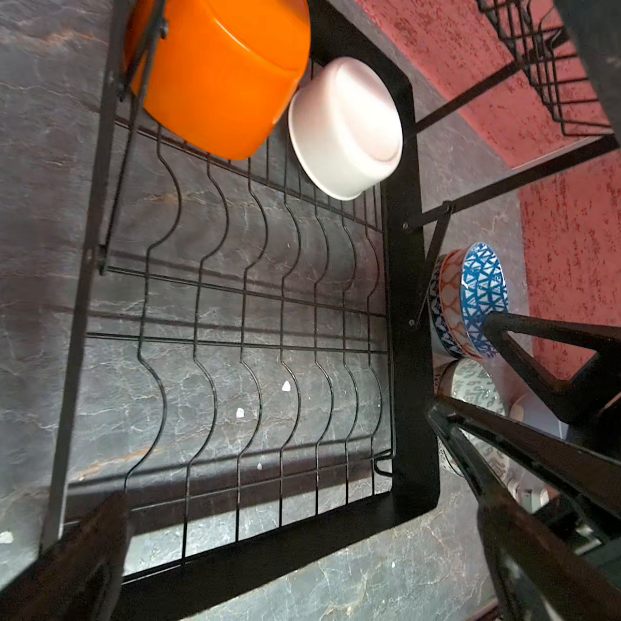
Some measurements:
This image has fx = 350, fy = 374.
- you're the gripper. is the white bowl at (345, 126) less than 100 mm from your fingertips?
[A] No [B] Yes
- A
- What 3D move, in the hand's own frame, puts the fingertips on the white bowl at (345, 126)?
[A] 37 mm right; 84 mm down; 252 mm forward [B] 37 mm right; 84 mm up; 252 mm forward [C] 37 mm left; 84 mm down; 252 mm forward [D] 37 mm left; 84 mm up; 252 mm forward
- B
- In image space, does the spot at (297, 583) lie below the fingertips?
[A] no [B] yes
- B
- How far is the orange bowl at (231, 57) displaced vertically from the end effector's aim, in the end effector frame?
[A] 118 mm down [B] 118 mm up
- B
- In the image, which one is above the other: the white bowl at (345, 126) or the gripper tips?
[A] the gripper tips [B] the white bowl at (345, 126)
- B
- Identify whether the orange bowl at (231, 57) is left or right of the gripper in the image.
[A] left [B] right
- A
